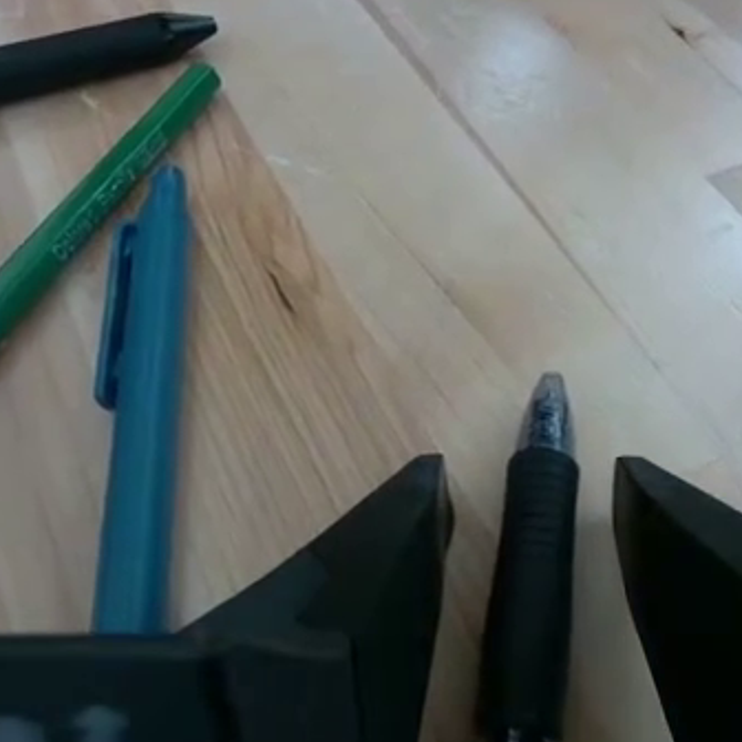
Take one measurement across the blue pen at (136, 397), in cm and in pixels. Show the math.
Physical size ≈ 1.0 cm
Edges: (95, 395), (179, 401)
Apparent size = √((179 − 95)² + (401 − 395)²) = 84 px
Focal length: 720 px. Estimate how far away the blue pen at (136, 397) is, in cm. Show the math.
Depth = focal length × physical size ÷ apparent size = 720 × 1.0 ÷ 84 = 8.6 cm
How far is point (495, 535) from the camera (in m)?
0.09
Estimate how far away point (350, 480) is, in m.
0.09
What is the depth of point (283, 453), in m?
0.09
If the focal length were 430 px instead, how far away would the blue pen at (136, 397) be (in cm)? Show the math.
Depth = focal length × physical size ÷ apparent size = 430 × 1.0 ÷ 84 = 5.1 cm
